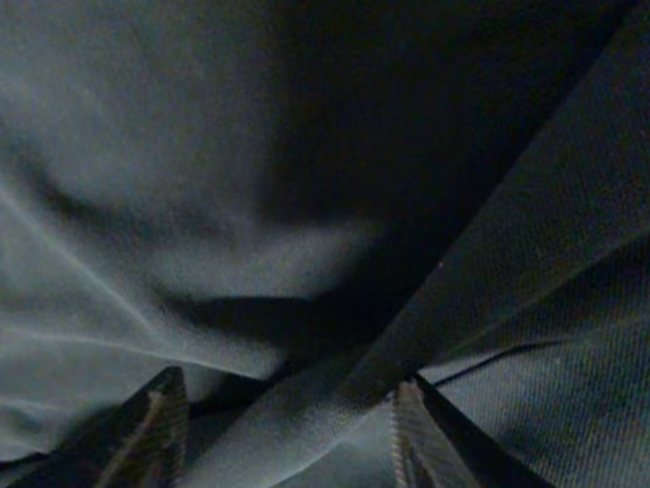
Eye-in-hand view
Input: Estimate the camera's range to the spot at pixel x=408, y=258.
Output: 11.9 cm
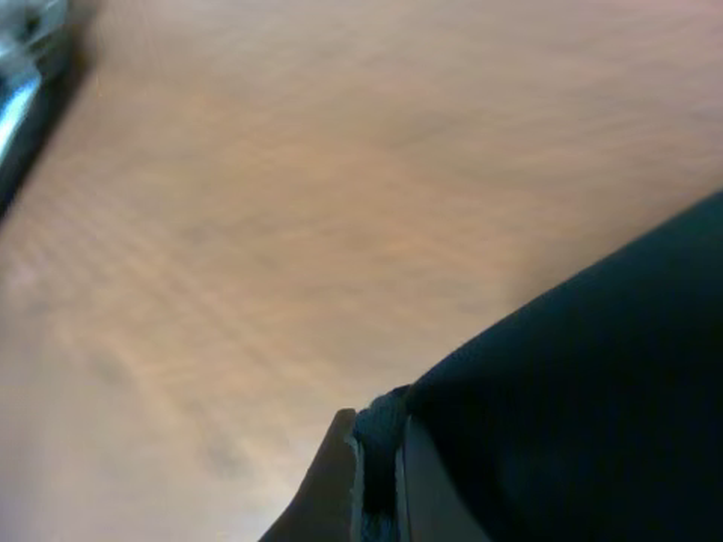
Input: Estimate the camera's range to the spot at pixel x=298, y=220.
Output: 20.5 cm
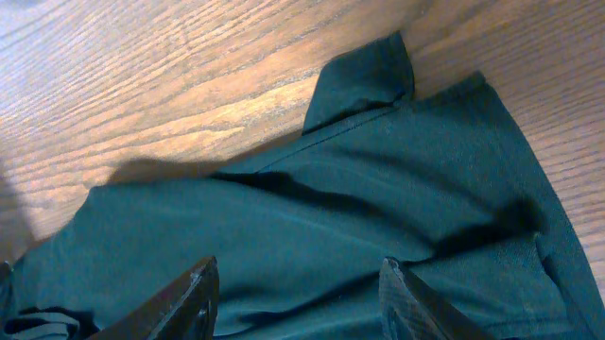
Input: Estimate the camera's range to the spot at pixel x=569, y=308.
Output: 17.6 cm
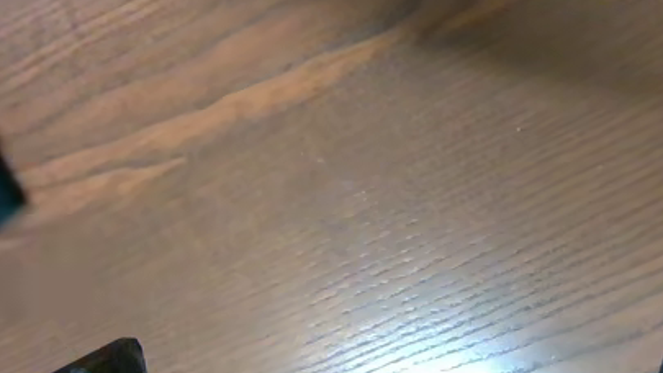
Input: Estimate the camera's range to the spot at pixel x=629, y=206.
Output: 22.3 cm
